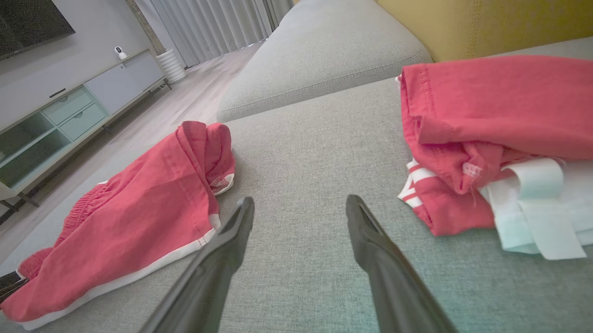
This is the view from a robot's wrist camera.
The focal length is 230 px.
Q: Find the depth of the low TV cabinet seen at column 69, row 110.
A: 175.2 cm.
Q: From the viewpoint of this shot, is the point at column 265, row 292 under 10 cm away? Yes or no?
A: No.
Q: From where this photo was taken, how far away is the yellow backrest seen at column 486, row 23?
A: 36.8 cm.
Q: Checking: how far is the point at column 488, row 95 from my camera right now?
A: 15.3 cm.
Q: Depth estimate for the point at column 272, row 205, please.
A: 20.5 cm.
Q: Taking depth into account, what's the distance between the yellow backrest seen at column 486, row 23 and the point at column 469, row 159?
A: 41.3 cm.
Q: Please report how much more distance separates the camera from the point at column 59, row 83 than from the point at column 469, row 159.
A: 182.8 cm.
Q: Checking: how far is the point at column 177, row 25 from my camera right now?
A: 328.8 cm.
